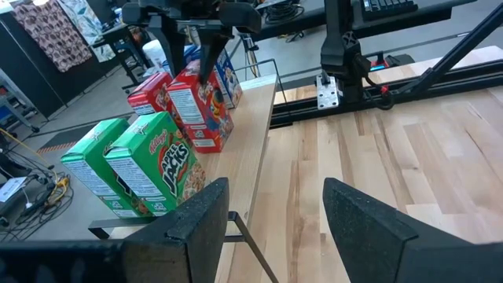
### Suppose another picture is butted against this photo's left edge. Is the green box at (151,157) nearer that shared border than the opposite edge?
Yes

### From which side should air be blown at the green box at (151,157) to move it away from the photo's middle, right or left?
Right

